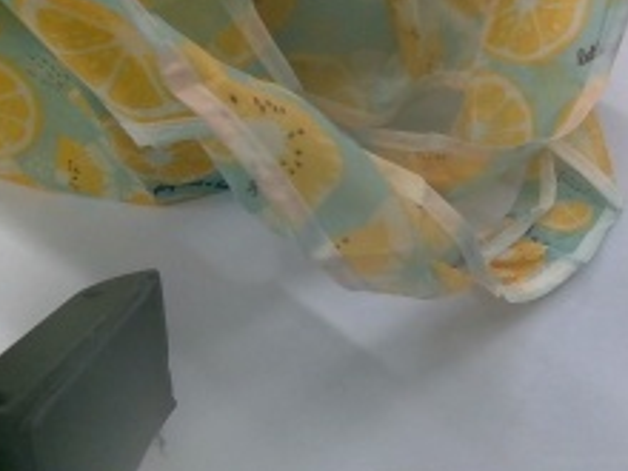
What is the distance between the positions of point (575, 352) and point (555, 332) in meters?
0.011

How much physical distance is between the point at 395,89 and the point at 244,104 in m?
0.115

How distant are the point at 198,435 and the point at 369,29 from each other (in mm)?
159

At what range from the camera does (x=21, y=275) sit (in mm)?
280

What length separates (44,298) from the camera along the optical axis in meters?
0.272

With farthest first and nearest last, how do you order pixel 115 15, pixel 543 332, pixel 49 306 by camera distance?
pixel 49 306 > pixel 543 332 > pixel 115 15

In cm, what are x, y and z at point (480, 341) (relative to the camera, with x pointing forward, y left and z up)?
(24.0, -6.7, -4.2)

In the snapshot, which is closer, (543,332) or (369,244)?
(369,244)

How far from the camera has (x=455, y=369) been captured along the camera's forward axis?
0.235 meters

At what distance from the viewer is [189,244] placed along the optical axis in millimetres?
280

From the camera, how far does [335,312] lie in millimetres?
254

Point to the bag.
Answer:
[315,101]

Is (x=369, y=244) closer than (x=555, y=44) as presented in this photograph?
Yes

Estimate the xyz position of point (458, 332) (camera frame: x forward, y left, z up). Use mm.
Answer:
(243, -58, -39)

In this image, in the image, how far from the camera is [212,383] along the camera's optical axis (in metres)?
0.243

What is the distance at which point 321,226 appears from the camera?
0.144m

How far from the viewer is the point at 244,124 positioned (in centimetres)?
12.5

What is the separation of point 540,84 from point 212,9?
11.7cm
